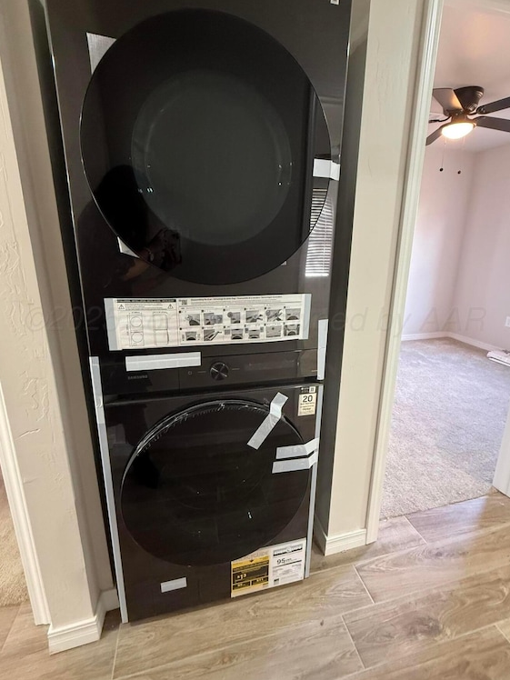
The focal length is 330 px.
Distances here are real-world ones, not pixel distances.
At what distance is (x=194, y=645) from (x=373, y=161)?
1.65 meters

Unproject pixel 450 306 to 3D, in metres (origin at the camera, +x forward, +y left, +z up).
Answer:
(4.57, -2.70, 0.47)

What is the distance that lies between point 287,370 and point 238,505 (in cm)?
47

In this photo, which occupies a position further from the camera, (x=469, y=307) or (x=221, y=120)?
(x=469, y=307)

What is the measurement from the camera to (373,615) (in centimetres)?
123

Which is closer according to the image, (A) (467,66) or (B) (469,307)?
(A) (467,66)

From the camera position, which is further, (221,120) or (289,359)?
(289,359)

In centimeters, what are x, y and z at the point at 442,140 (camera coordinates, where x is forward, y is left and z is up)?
(366, -214, 229)

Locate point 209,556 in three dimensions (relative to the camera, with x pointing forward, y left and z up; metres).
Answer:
(1.13, 0.15, -0.70)

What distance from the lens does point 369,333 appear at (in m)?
1.16

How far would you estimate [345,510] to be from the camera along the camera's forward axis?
1.41 metres

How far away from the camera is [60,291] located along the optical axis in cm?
87

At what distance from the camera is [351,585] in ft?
4.36

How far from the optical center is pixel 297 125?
79cm

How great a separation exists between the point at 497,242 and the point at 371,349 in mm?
3895

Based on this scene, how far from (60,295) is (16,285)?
0.34 feet

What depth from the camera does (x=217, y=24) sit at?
674mm

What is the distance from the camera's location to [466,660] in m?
1.11

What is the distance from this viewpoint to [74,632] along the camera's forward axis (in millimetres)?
1118

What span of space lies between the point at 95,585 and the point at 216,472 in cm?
61

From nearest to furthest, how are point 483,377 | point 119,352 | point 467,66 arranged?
point 119,352 < point 467,66 < point 483,377

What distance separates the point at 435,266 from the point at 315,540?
13.0 feet

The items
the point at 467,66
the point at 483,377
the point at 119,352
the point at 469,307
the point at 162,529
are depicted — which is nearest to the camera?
the point at 119,352
